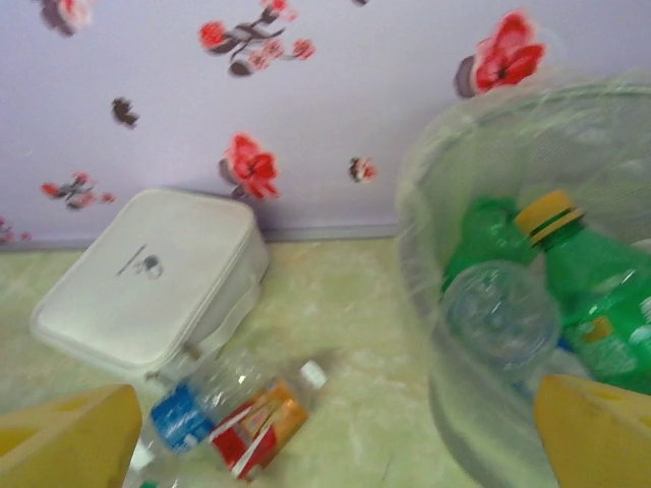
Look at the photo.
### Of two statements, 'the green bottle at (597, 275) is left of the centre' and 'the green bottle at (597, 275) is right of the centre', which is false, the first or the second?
the first

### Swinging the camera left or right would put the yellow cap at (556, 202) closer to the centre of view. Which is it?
right

